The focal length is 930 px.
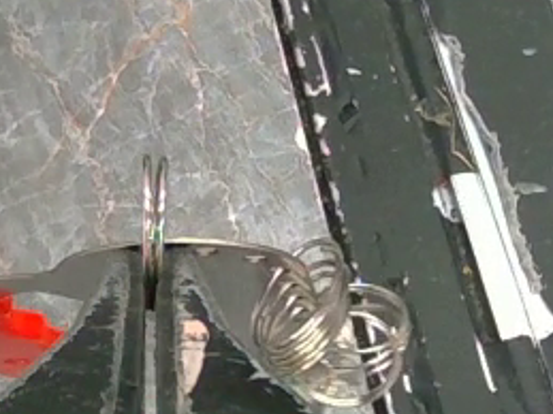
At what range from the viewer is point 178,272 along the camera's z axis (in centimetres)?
13.6

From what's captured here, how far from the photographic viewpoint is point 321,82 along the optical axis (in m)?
0.41

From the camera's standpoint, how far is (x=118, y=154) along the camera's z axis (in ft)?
1.32

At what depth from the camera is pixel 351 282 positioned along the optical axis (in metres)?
0.37

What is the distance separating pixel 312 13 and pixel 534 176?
12.1 centimetres

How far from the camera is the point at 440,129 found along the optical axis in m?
0.40

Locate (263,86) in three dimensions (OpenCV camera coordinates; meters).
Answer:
(-0.007, -0.054, 0.411)

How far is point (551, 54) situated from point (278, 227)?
13.7 cm

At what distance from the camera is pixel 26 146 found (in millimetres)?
408

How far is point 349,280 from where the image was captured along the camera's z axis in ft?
1.21

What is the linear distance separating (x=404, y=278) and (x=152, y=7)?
0.17 m

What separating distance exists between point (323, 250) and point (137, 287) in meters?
0.25

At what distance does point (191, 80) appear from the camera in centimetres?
41.4

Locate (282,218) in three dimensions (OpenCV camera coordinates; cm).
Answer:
(0.1, 0.5, 38.7)

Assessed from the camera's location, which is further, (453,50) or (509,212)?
(453,50)

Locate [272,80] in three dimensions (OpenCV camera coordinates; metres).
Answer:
(-0.003, -0.057, 0.411)

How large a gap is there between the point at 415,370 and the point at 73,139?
176mm

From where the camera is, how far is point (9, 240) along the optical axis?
392 mm

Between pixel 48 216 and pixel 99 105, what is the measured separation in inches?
2.24
